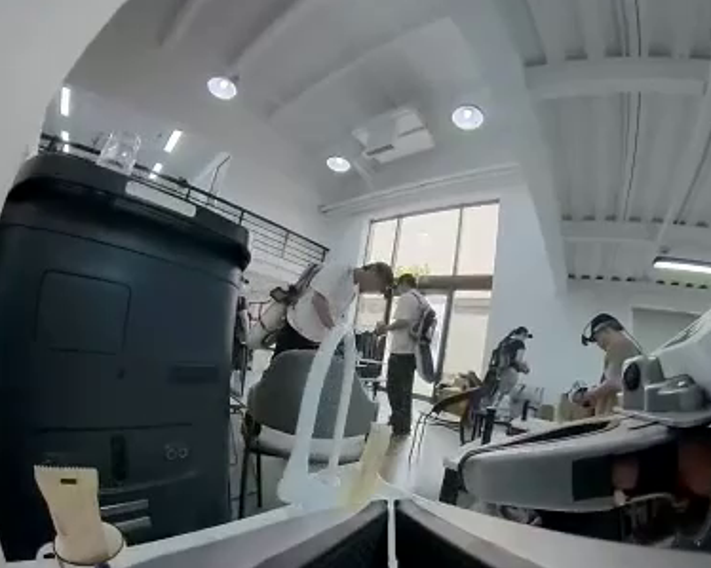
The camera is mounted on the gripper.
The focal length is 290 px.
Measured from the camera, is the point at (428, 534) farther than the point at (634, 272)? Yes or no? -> No.
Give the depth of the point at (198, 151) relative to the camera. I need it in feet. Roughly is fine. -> 17 feet.
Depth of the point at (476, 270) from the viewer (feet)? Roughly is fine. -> 16 feet.
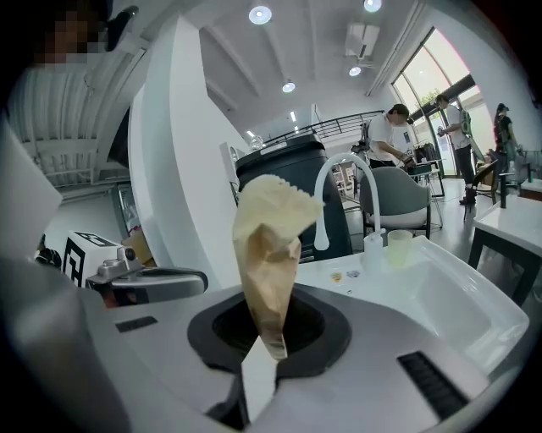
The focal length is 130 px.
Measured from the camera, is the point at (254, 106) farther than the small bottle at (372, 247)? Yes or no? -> Yes.
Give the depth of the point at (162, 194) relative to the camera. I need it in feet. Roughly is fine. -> 1 foot.
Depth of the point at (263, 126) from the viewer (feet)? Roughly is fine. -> 16 feet.
